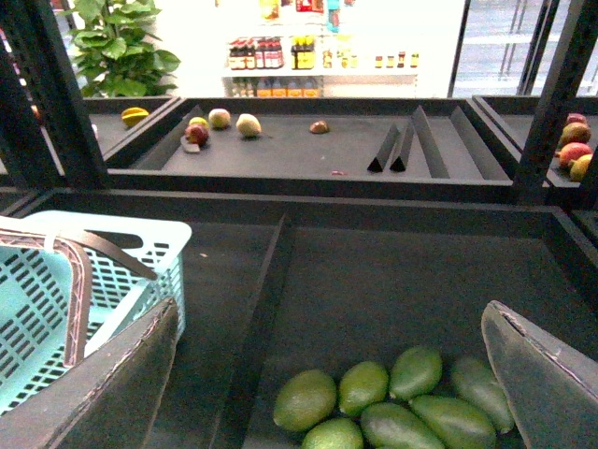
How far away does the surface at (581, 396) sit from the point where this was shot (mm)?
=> ~69 mm
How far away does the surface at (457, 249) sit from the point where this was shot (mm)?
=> ~791 mm
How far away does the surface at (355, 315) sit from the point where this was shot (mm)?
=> ~638 mm
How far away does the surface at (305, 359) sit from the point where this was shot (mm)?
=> ~562 mm
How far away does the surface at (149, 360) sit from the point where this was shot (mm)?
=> ~82 mm
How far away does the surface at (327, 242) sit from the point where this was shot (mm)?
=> ~819 mm
